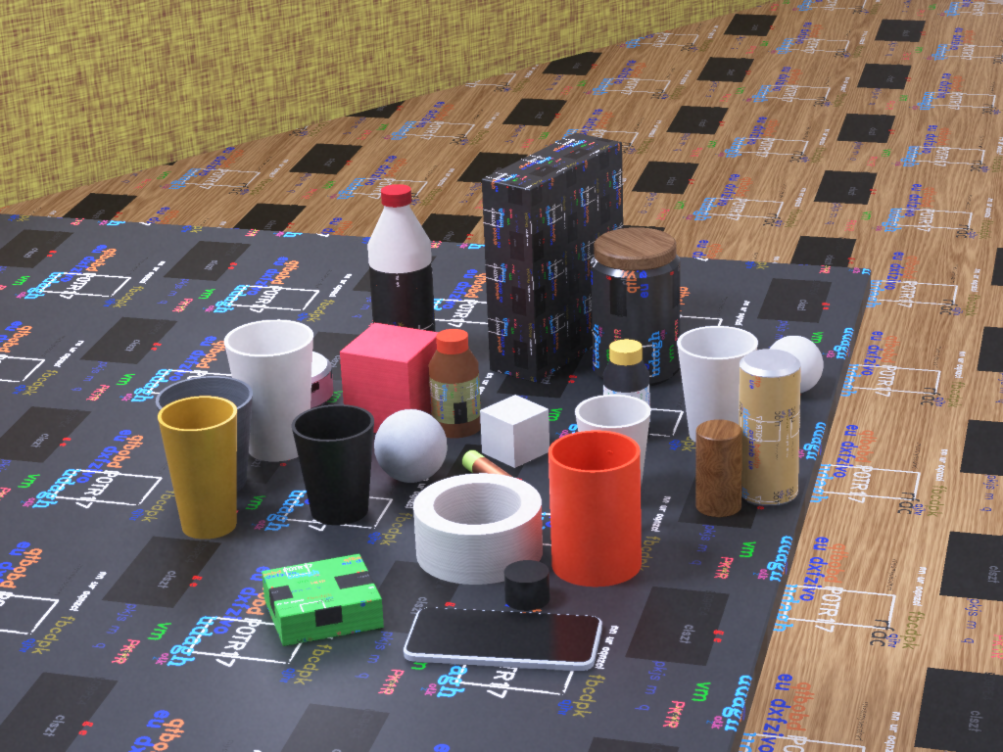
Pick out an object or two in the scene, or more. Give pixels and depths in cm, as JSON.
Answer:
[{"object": "can", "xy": [770, 426], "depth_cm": 194.9}]

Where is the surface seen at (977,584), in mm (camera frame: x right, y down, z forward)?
(713, 312, 3357)

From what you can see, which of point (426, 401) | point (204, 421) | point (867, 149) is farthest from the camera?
point (867, 149)

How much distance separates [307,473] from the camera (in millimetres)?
1971

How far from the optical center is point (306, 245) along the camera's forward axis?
2.60m

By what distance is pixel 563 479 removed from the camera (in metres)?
1.84

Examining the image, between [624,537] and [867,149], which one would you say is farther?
[867,149]

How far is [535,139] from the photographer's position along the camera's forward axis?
5.26 meters

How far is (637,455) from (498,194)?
421 mm

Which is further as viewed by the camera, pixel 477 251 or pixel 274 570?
pixel 477 251

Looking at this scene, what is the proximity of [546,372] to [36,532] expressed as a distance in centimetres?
54.2

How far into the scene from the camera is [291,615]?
1.80m

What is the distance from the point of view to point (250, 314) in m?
2.42

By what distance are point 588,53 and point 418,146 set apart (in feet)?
2.64

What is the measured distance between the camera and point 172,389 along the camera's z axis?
2057 millimetres

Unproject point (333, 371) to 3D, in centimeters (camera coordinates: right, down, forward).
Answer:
(-17.1, -0.4, 228.1)

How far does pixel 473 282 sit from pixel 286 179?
2.65 metres

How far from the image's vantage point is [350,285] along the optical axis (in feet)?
8.15
